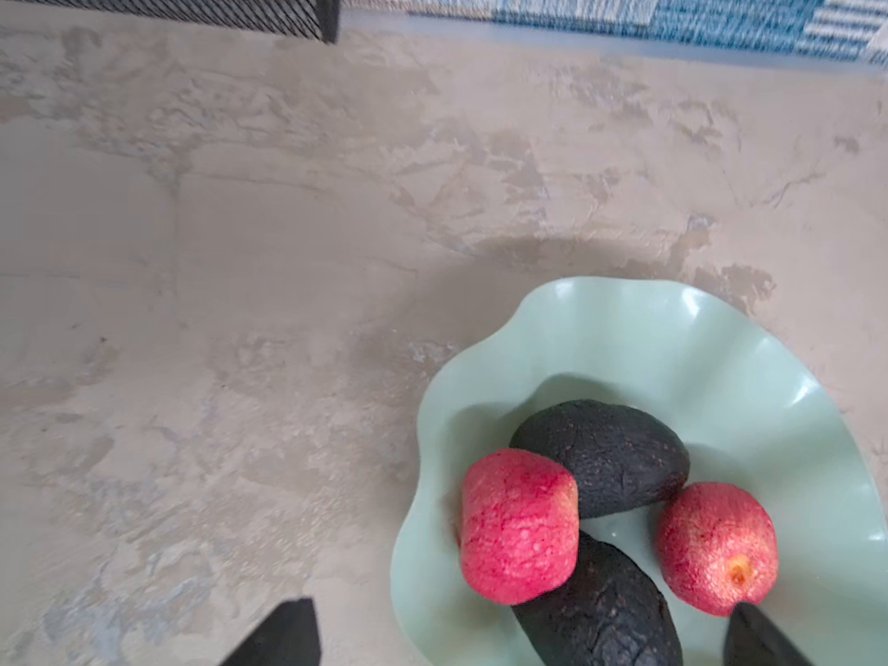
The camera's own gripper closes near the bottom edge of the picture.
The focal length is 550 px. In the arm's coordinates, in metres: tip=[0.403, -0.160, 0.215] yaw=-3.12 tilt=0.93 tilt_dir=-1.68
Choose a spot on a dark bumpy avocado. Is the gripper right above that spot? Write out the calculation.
Dark bumpy avocado: at (598, 626)
Going straight down, the gripper lands at: (450, 624)
Gap right in the image ~ 0.060 m
Gap up in the image ~ -0.001 m
Image right, in the arm's axes = (cos(yaw), sin(yaw)) = (cos(-3.12), sin(-3.12)) = (-1.000, -0.022)
Image up, in the arm's axes = (-sin(yaw), cos(yaw)) = (0.022, -1.000)
Move = gap right * image right + gap up * image up = 0.060 * (-1.000, -0.022) + (-0.001) * (0.022, -1.000) = (-0.060, 0.000) m
Goal = tip + move = (0.403, -0.160) + (-0.060, 0.000) = (0.343, -0.160) m
Distance to move = sqrt((-0.060)**2 + 0.000**2) = 0.060 m
Lined up (within 0.02 m)? 0.060 >= 0.02, so no
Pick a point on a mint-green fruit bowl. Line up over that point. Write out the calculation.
Mint-green fruit bowl: at (642, 343)
Going straight down, the gripper lands at: (450, 624)
Gap right in the image ~ 0.098 m
Gap up in the image ~ 0.125 m
Image right, in the arm's axes = (cos(yaw), sin(yaw)) = (cos(-3.12), sin(-3.12)) = (-1.000, -0.022)
Image up, in the arm's axes = (-sin(yaw), cos(yaw)) = (0.022, -1.000)
Move = gap right * image right + gap up * image up = 0.098 * (-1.000, -0.022) + 0.125 * (0.022, -1.000) = (-0.095, -0.127) m
Goal = tip + move = (0.403, -0.160) + (-0.095, -0.127) = (0.308, -0.287) m
Distance to move = sqrt((-0.095)**2 + (-0.127)**2) = 0.159 m
Already lined up (within 0.02 m)? 0.159 >= 0.02, so no
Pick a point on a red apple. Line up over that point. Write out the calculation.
Red apple: at (718, 557)
Going straight down, the gripper lands at: (450, 624)
Gap right in the image ~ 0.122 m
Gap up in the image ~ 0.023 m
Image right, in the arm's axes = (cos(yaw), sin(yaw)) = (cos(-3.12), sin(-3.12)) = (-1.000, -0.022)
Image up, in the arm's axes = (-sin(yaw), cos(yaw)) = (0.022, -1.000)
Move = gap right * image right + gap up * image up = 0.122 * (-1.000, -0.022) + 0.023 * (0.022, -1.000) = (-0.121, -0.026) m
Goal = tip + move = (0.403, -0.160) + (-0.121, -0.026) = (0.282, -0.186) m
Distance to move = sqrt((-0.121)**2 + (-0.026)**2) = 0.124 m
Already lined up (within 0.02 m)? 0.124 >= 0.02, so no
